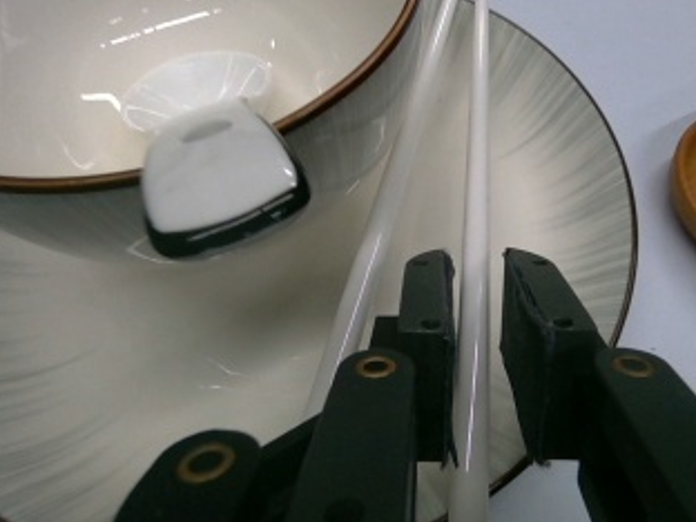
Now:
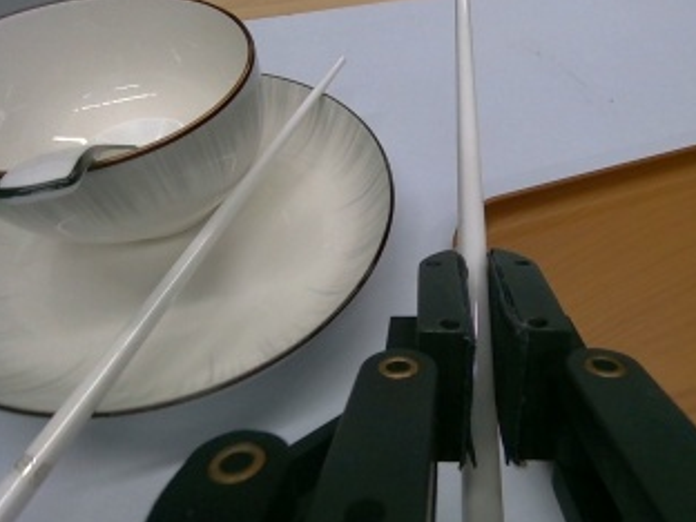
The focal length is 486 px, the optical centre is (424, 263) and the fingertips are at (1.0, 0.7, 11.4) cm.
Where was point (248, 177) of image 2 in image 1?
[405, 137]
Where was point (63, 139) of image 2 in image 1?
[91, 97]
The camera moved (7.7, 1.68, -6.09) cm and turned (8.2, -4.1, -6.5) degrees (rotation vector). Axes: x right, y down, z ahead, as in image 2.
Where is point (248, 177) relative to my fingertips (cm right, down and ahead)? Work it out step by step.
Match in image 1: (405, 137)
Lens distortion: small
With the camera's turn undone = (405, 137) rotated by (-8.2, 4.1, 6.5) degrees = (450, 210)
Shift in x = 450 - 248 = 202 px
Pixels from centre = 450 - 424 = 26 px
Depth = (focal length * move right - pixels from centre * move ahead) / shift = (486 * 7.7 - 26 * (-6.09)) / 202 = (3742.2 - (-158.34)) / 202 = 3900.54 / 202 = 19.3 cm
Right of the camera = (x - centre x) * depth / focal length = (248 - 424) * 19.3 / 486 = -7.0 cm
Down from the camera = (y - centre y) * depth / focal length = (177 - 263) * 19.3 / 486 = -3.4 cm
Offset = (right, down, depth) - fingertips = (-7.0, -3.4, 19.3) - (1.0, 0.7, 11.4) = (-8.0, -4.1, 7.9) cm
Between the fingers? no
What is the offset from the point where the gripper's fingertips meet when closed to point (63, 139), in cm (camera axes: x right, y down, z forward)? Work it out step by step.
Match in image 1: (91, 97)
Lens distortion: small
With the camera's turn undone = (91, 97) rotated by (-8.2, 4.1, 6.5) degrees = (167, 145)
Shift in x = 167 - 63 = 104 px
Pixels from centre = 167 - 424 = -257 px
Depth = (focal length * move right - pixels from centre * move ahead) / shift = (486 * 7.7 - (-257) * (-6.09)) / 104 = (3742.2 - 1565.13) / 104 = 2177.07 / 104 = 20.9 cm
Right of the camera ~ -15.7 cm
Down from the camera ~ -5.4 cm
Offset = (right, down, depth) - fingertips = (-15.7, -5.4, 20.9) - (1.0, 0.7, 11.4) = (-16.7, -6.1, 9.5) cm
Between the fingers? no
